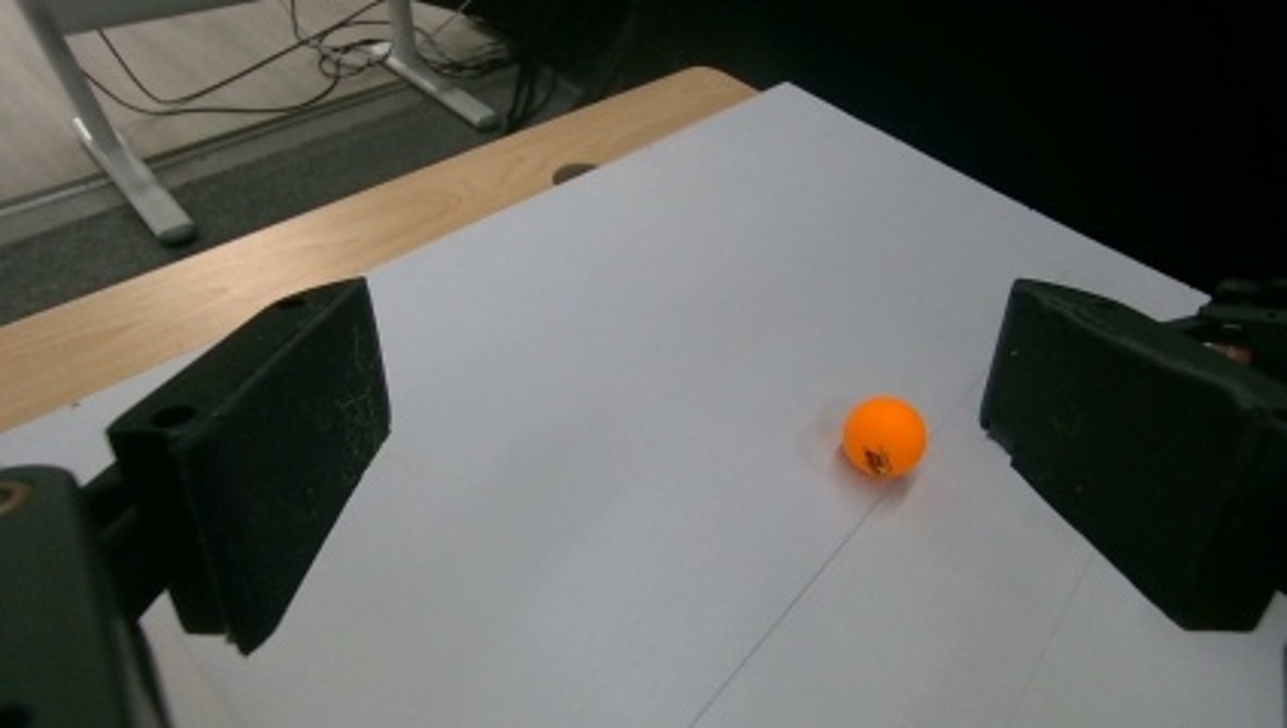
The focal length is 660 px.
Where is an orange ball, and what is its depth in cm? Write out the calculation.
Position in the image: (887, 435)
Edge pixels: (855, 409), (911, 465)
Apparent span = sqrt((911 - 855)^2 + (465 - 409)^2) = 79 px
Physical span ≈ 3.7 cm
Distance from the camera = focal length * physical span / apparent span = 660 * 3.7 / 79 = 30.9 cm
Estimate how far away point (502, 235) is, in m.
0.435
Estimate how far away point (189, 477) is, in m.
0.060
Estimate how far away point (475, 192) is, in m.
0.500
